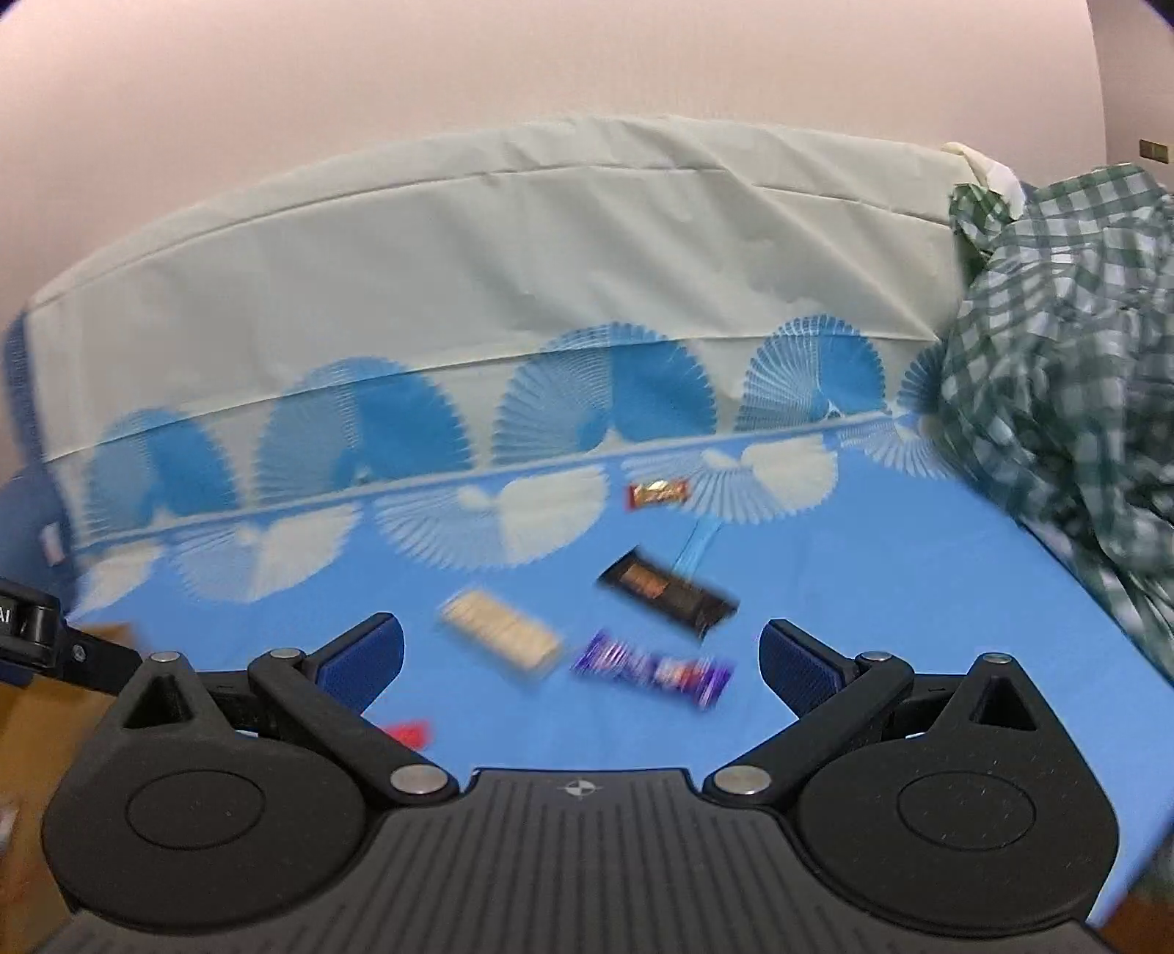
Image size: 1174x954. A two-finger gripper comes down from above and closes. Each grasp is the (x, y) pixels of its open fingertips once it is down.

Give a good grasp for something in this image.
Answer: [[470, 670], [536, 611]]

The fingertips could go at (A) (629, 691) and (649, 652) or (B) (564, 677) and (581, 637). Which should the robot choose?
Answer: A

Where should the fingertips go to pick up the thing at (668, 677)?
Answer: [[635, 706], [670, 649]]

